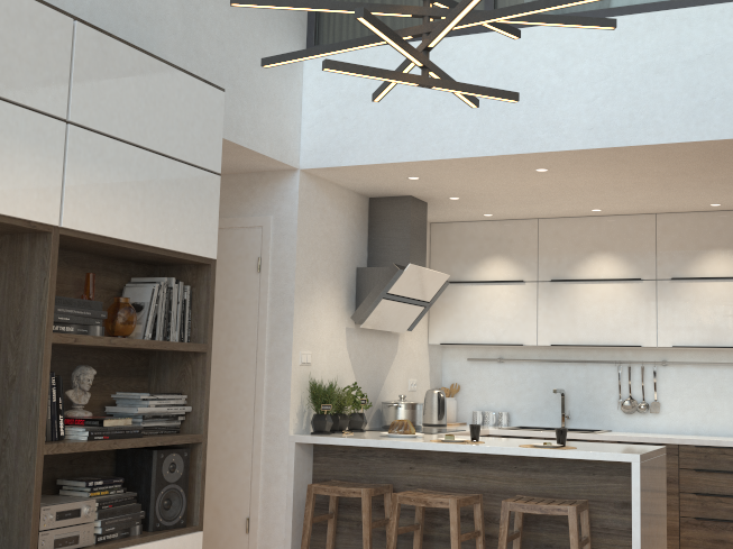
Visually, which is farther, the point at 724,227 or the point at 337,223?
the point at 724,227

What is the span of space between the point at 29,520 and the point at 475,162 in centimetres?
309

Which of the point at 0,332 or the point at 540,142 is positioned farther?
the point at 540,142

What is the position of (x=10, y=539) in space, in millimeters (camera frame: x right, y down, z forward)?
(-1239, 922, 3524)

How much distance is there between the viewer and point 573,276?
7.23 metres

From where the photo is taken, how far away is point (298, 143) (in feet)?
19.3

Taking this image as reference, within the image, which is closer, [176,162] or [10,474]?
[10,474]

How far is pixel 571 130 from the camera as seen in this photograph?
520 centimetres

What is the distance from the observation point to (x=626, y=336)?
7.02m

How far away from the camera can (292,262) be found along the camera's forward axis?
5846 mm

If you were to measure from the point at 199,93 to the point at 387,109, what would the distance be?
1.56 metres

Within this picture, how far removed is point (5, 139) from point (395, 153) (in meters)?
2.66

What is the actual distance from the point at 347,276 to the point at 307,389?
865 mm

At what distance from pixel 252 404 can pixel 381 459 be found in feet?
2.70

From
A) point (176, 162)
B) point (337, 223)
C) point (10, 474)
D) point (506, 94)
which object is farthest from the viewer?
point (337, 223)

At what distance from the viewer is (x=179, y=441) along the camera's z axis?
426cm

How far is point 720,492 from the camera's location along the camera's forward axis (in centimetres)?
639

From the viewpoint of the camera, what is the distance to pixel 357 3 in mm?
2733

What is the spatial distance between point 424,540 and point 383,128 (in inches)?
91.5

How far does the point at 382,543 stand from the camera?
18.6ft

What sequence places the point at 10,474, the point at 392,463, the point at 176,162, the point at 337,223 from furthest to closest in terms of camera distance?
1. the point at 337,223
2. the point at 392,463
3. the point at 176,162
4. the point at 10,474

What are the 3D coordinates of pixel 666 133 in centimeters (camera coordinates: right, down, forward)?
(152, -72, 499)

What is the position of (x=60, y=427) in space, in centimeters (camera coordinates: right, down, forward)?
(-114, 57, 374)
